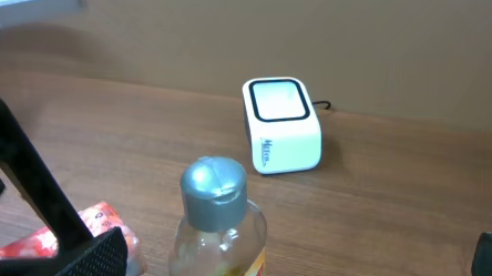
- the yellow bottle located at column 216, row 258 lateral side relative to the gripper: Left.
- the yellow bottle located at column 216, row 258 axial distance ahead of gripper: 58mm.
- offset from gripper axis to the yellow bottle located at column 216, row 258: Left 41mm, down 64mm.
